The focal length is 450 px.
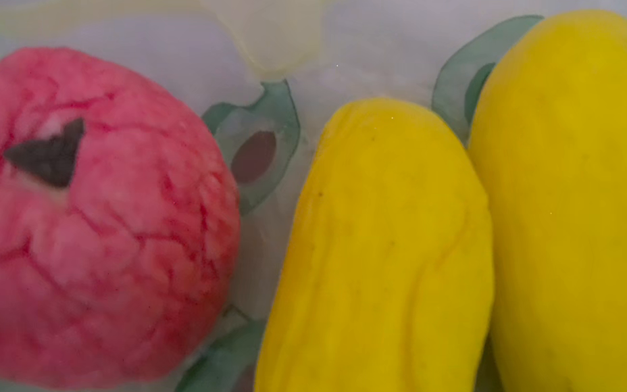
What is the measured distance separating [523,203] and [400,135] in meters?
0.030

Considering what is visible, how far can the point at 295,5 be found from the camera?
177 millimetres

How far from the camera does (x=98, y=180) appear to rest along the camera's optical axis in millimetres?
88

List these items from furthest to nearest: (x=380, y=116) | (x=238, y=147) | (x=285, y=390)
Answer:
1. (x=238, y=147)
2. (x=380, y=116)
3. (x=285, y=390)

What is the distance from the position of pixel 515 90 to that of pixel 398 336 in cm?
6.5

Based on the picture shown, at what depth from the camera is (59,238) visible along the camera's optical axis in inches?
3.31

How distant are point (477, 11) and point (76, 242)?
0.154 meters

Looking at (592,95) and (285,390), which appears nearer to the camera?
(285,390)

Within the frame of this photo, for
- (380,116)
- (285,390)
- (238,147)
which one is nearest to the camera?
(285,390)

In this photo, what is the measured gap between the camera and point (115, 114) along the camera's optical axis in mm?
94

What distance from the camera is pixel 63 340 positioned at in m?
0.088

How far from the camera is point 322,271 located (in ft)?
0.252

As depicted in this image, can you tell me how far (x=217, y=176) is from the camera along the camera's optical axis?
4.20 inches

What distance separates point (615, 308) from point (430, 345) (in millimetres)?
40

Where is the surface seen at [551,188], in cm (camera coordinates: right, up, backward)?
(4.9, 0.1, -9.1)

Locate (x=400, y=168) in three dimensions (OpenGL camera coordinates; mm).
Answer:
(16, 5, -84)

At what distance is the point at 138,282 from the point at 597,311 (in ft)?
0.287

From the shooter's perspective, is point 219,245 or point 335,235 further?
point 219,245

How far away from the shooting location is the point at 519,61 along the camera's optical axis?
0.107 metres

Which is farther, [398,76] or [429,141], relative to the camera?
[398,76]

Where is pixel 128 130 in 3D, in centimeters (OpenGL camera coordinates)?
(-3.6, 1.2, -9.3)

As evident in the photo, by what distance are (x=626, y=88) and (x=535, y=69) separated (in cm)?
1.9

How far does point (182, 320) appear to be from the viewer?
0.330 ft
